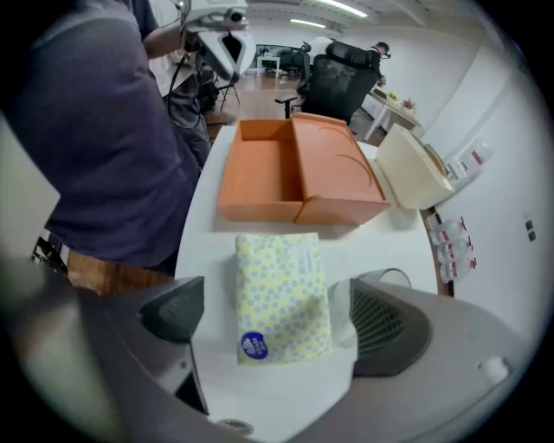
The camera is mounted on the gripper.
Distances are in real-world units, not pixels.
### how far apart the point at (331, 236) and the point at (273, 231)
3.9 inches

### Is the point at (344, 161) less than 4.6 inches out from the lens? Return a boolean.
false

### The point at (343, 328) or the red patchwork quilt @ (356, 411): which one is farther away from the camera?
I can't find the red patchwork quilt in this picture.

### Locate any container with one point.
(294, 169)

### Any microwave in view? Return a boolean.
false

